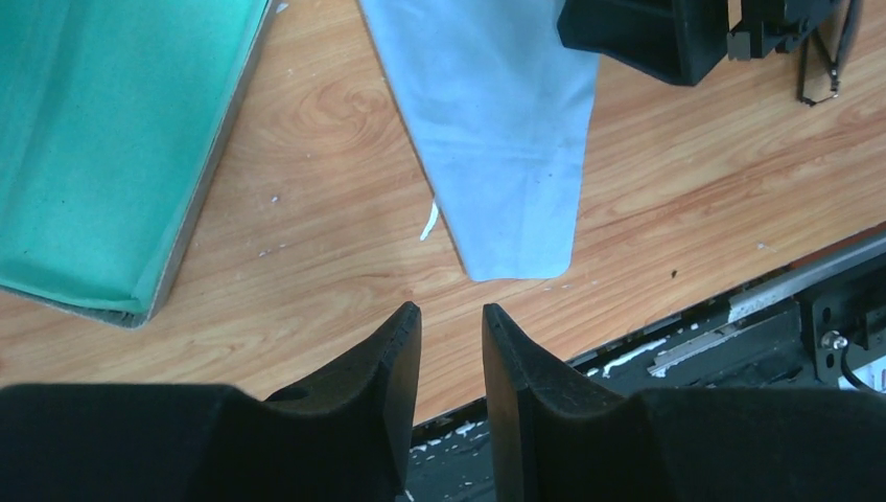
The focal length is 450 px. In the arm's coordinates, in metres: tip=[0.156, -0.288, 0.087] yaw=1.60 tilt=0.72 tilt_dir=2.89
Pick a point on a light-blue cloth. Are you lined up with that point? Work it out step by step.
Light-blue cloth: pixel (493, 89)
Going straight down, the gripper lands at: (413, 263)
Gap right in the picture ≈ 0.037 m
Gap up in the picture ≈ 0.083 m
Picture right, in the arm's axes = (cos(yaw), sin(yaw)) = (cos(1.60), sin(1.60)) = (-0.029, 1.000)
Picture up, in the arm's axes = (-sin(yaw), cos(yaw)) = (-1.000, -0.029)
Move = gap right × picture right + gap up × picture up = 0.037 × (-0.029, 1.000) + 0.083 × (-1.000, -0.029) = (-0.084, 0.035) m
Goal = tip + move = (0.156, -0.288) + (-0.084, 0.035) = (0.072, -0.253) m
Distance to move = √((-0.084)² + 0.035²) = 0.091 m
Lined up (within 0.02 m)? 0.091 ≥ 0.02, so no
